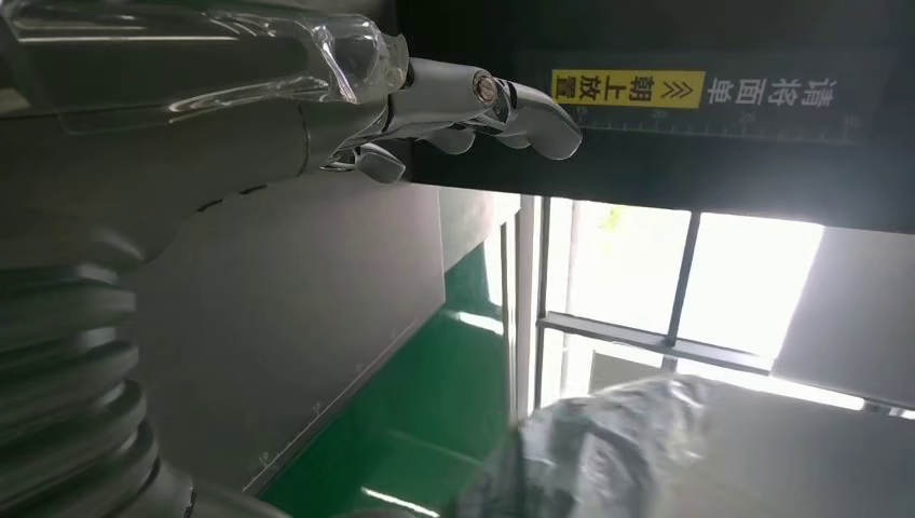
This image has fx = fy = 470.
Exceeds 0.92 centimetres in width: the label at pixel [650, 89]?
Yep
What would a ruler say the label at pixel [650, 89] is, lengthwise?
Approx. 98 millimetres
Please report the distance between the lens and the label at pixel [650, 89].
Approx. 304 millimetres
